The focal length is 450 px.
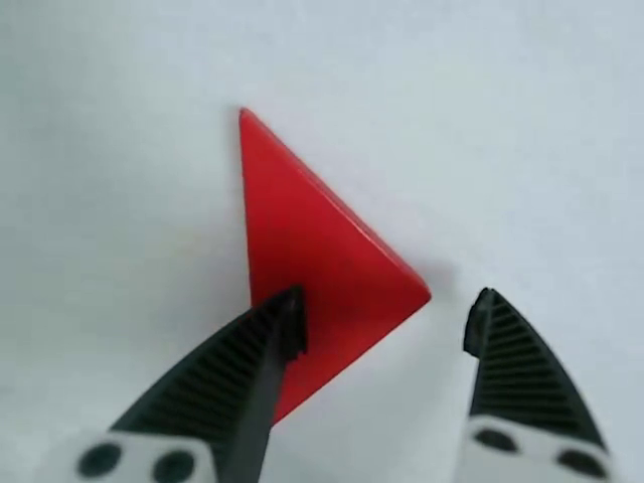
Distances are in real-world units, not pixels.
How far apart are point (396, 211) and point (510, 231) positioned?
0.107 ft

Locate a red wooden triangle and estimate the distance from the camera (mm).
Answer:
(313, 253), 127 mm

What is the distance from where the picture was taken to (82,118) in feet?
0.368

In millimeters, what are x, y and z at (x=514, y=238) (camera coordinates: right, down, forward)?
(51, -1, 128)

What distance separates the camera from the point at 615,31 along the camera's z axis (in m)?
0.107

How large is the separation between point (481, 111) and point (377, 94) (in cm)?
2.7

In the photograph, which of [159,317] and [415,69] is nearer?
[415,69]

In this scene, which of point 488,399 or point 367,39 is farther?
point 367,39

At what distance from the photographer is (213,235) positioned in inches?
4.92

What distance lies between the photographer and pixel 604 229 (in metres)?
0.129

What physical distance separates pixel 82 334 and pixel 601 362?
0.528ft

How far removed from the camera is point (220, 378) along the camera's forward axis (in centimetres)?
9.3

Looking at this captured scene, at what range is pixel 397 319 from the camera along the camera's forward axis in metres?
0.133

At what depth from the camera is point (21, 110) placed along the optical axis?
0.111m

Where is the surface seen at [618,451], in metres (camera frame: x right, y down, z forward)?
(0.101, 0.074, 0.160)

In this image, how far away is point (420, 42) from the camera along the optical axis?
4.21 inches

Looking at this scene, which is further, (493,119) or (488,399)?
(493,119)

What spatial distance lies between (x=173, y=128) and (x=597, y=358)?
144 millimetres
